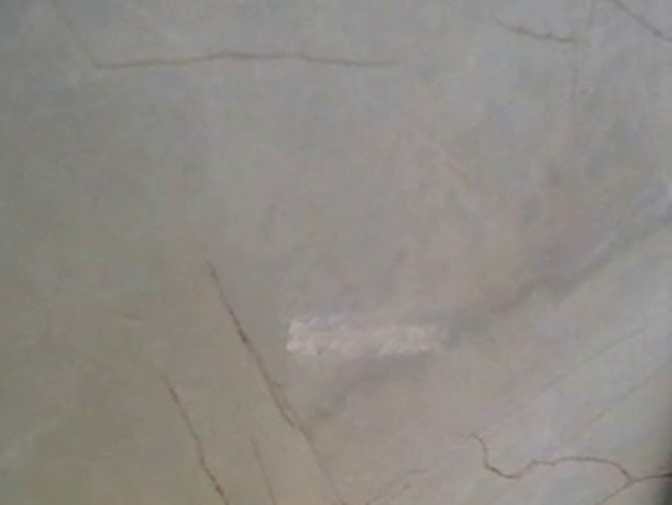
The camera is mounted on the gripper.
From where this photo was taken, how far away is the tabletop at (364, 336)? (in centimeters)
I'd estimate 8.4cm.
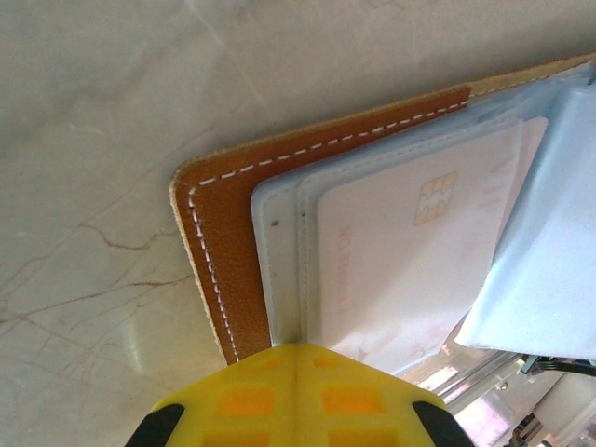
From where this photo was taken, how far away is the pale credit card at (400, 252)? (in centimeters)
I'd estimate 9.1cm.
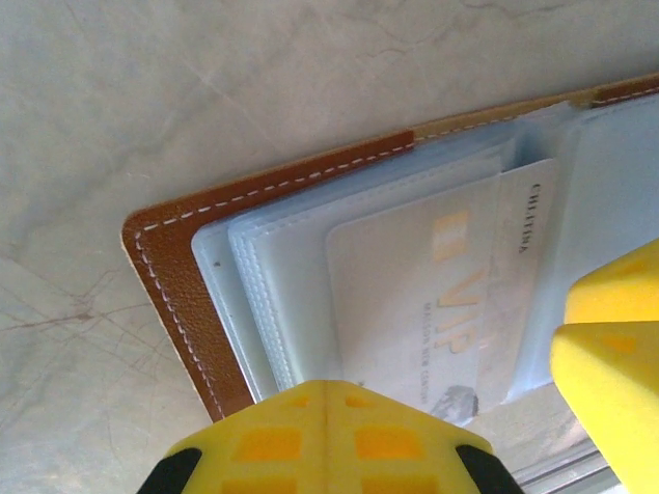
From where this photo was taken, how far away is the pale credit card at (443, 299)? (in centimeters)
I'd estimate 9.7cm.
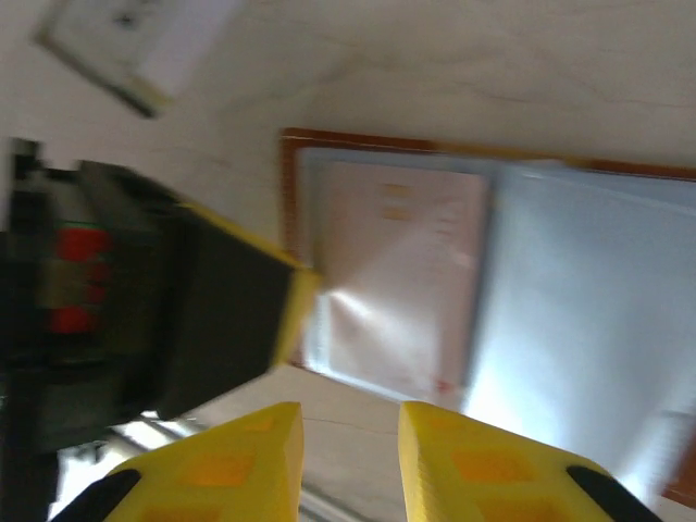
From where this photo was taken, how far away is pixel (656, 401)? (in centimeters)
I'd estimate 13.6cm.
